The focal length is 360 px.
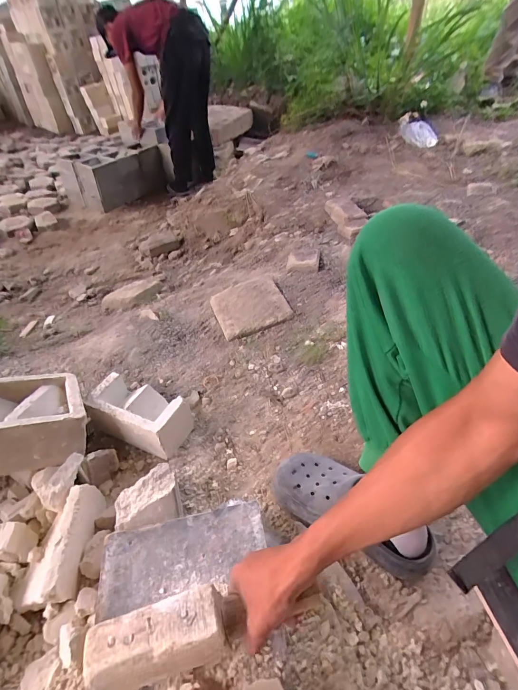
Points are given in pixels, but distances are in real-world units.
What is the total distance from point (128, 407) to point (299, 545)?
0.475m

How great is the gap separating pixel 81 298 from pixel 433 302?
5.100 ft

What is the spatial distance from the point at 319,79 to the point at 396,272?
260.9cm

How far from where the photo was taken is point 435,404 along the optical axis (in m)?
0.392

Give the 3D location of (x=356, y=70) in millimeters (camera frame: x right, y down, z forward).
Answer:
(616, -1733, 2239)

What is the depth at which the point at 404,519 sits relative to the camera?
0.343 meters

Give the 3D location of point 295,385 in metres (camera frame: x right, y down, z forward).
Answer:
(0.087, 0.096, 0.839)

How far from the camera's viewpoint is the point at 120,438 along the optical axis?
764 millimetres

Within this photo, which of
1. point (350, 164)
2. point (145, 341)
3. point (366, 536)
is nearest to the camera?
point (366, 536)

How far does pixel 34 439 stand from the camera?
2.054ft

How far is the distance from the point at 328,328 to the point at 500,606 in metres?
0.642

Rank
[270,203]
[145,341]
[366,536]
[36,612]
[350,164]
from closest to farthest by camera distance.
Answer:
1. [366,536]
2. [36,612]
3. [145,341]
4. [270,203]
5. [350,164]

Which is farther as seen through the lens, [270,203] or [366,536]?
[270,203]

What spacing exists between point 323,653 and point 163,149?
2.548 meters

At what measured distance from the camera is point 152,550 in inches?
21.11

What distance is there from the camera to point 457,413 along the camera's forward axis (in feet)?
1.088

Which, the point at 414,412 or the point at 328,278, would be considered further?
the point at 328,278

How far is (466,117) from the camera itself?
6.556 ft

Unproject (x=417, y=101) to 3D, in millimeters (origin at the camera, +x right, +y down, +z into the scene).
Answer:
(968, -1484, 2163)

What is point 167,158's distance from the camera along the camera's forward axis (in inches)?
93.77

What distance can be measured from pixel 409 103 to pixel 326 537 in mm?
2549

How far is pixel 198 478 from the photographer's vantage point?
69.7 cm

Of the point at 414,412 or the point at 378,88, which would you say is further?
the point at 378,88
